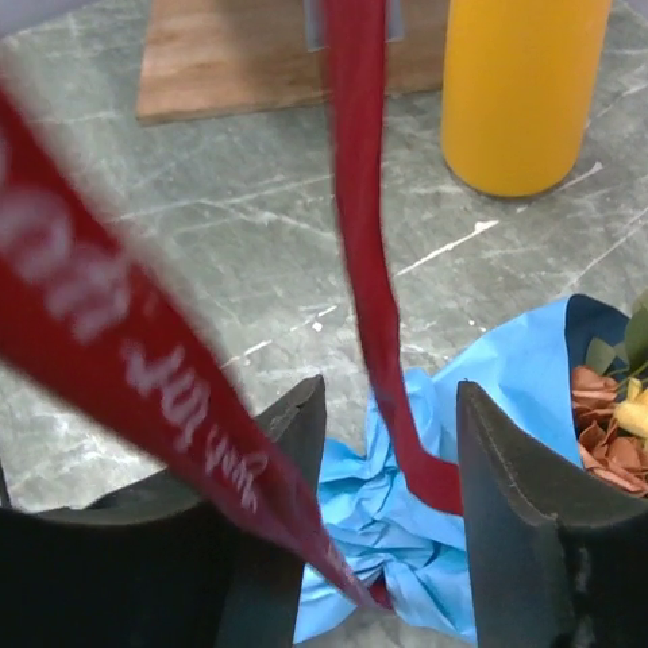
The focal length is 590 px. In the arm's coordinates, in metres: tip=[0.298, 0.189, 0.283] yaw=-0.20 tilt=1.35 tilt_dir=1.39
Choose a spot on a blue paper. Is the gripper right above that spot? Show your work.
Blue paper: at (401, 543)
Going straight down, the gripper lands at: (421, 522)
Error right in the image ≈ -0.012 m
Error up in the image ≈ -0.010 m
Image right, in the arm's axes = (cos(yaw), sin(yaw)) = (cos(-0.20), sin(-0.20)) = (0.980, -0.199)
Image up, in the arm's axes = (-sin(yaw), cos(yaw)) = (0.199, 0.980)
Move = error right · image right + error up · image up = -0.012 · (0.980, -0.199) + (-0.010) · (0.199, 0.980) = (-0.014, -0.007) m
New position = tip + move = (0.298, 0.189) + (-0.014, -0.007) = (0.284, 0.182) m
Length of the move = √((-0.014)² + (-0.007)²) = 0.016 m
Lined up (within 0.02 m)? 0.016 < 0.02, so yes
